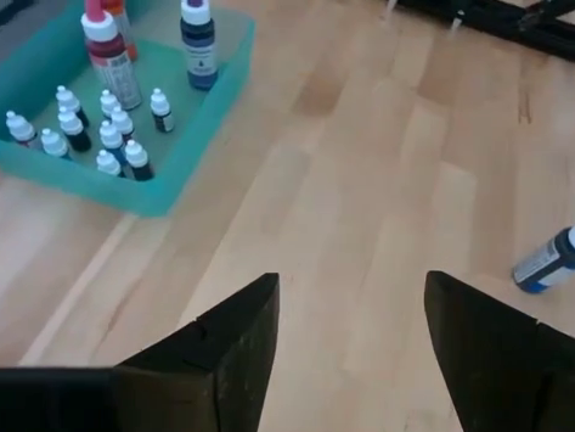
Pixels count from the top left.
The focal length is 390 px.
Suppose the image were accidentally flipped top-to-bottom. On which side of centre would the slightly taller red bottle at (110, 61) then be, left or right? left
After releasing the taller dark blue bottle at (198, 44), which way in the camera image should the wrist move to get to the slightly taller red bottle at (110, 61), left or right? left
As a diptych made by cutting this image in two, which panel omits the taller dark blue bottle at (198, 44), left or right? right
